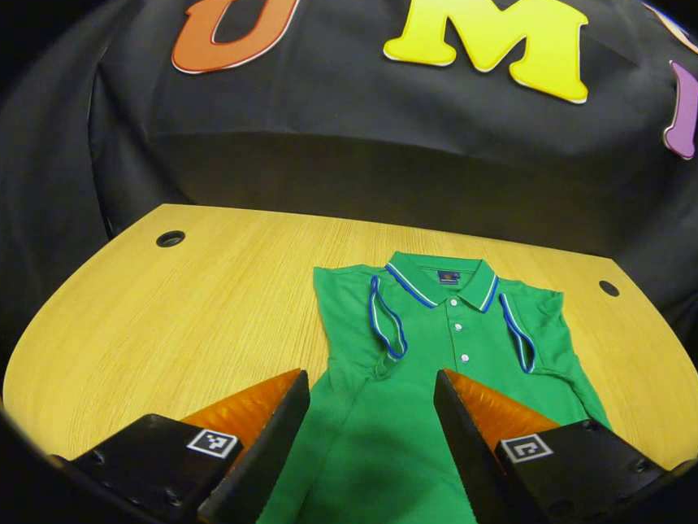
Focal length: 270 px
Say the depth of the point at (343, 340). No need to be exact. 26 cm.
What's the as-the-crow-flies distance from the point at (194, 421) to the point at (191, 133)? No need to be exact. 48 cm.
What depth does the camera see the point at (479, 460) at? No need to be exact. 6 cm.
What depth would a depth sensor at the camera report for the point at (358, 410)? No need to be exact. 19 cm.
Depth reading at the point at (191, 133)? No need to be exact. 34 cm.
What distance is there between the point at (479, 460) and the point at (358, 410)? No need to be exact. 16 cm.
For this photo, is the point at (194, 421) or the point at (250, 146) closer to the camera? The point at (194, 421).
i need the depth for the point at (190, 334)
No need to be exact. 25 cm.
